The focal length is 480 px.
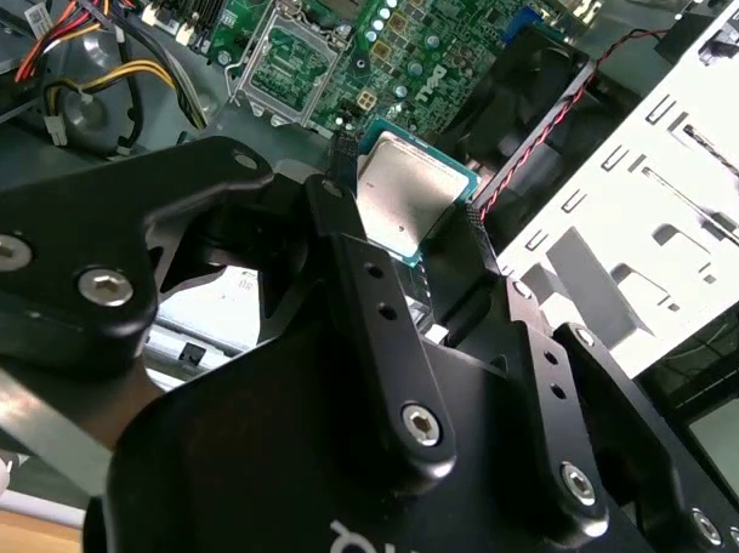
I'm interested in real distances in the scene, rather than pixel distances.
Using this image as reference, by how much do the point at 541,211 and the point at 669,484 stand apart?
5.04 inches

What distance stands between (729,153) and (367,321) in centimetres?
40.7

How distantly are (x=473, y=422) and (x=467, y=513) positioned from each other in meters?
0.018

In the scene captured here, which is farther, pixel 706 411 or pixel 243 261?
pixel 706 411

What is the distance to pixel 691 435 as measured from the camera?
1403 millimetres

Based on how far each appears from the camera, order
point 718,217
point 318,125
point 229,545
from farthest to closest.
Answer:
1. point 718,217
2. point 318,125
3. point 229,545

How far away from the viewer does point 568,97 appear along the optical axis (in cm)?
18.6

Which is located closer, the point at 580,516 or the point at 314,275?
the point at 580,516

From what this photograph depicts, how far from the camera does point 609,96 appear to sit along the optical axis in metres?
0.191

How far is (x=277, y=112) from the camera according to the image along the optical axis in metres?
0.301

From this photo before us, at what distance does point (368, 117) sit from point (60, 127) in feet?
0.694

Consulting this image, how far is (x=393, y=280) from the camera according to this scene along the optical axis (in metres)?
0.094

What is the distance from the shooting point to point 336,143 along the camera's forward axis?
14.2cm

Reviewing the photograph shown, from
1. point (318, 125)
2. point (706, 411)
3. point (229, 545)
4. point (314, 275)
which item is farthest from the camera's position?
point (706, 411)

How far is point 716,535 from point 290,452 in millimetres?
81

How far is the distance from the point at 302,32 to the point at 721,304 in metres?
0.455

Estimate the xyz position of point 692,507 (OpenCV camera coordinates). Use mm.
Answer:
(61, 44, 90)

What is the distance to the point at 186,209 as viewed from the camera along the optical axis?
89 mm

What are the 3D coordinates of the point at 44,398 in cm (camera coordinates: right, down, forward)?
(-4.2, 1.6, 6.0)

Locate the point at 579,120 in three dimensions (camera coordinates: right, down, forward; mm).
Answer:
(87, -65, 199)

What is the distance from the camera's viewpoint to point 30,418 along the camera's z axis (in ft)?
0.204

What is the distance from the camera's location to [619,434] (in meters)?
0.109

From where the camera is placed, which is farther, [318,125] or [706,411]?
[706,411]
